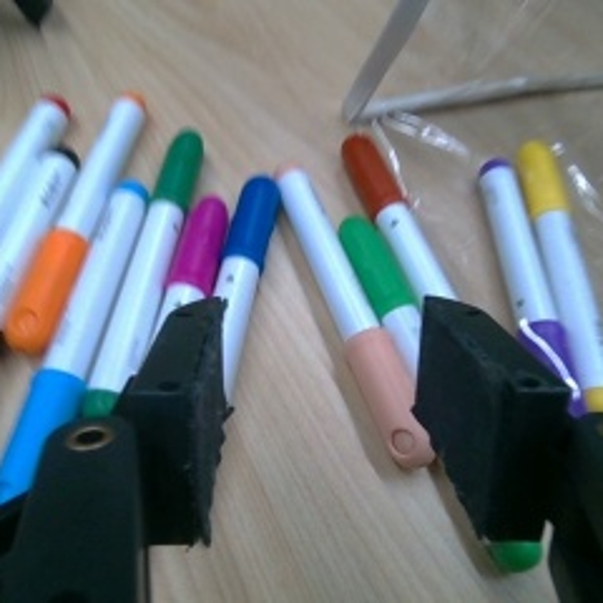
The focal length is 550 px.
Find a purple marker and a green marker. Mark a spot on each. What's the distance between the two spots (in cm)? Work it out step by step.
Purple marker: at (192, 270), depth ≈ 19.7 cm
Green marker: at (375, 262), depth ≈ 20.6 cm
Gap across the image ≈ 6.8 cm
Depth gap = 20.6 - 19.7 = 0.9 cm
Distance = √(gap across the image² + depth gap²) = √(6.8² + 0.9²) = 6.9 cm
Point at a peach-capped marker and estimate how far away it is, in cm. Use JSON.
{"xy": [375, 360], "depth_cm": 18.2}
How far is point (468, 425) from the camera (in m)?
0.081
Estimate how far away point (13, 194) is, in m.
0.214
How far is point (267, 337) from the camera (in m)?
0.203
